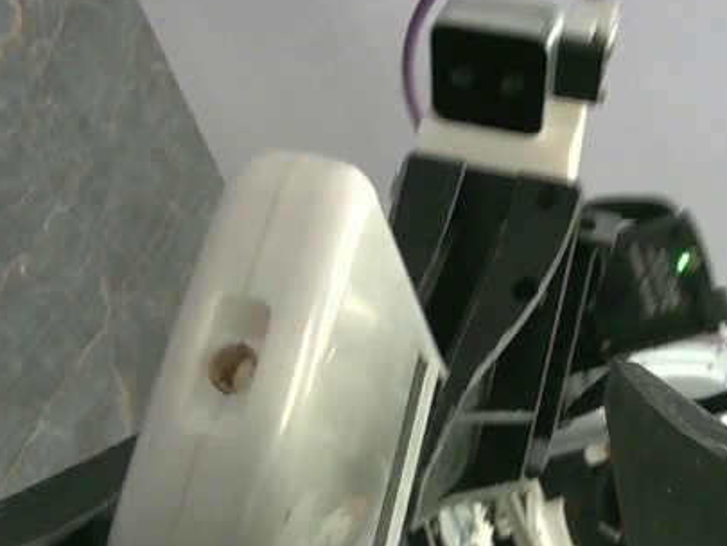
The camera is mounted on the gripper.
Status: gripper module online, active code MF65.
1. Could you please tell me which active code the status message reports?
The status message reports the active code MF65.
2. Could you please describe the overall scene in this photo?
A glossy white object with rounded edges and a small round hole fills much of the foreground. Behind it is some black and white equipment with cables, set against a pale background. A grey, marbled surface with tan veins takes up the left side, and the image is somewhat blurry.
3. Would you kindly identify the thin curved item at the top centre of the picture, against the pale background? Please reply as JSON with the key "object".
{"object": "purple cable"}
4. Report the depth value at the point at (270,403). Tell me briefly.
Close to 8.0 cm.
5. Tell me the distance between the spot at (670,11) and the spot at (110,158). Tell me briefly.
Estimated: 51.1 cm.
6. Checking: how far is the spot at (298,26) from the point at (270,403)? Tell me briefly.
Straight line: 73.6 cm.
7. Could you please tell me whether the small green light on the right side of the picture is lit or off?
The small green light is lit.
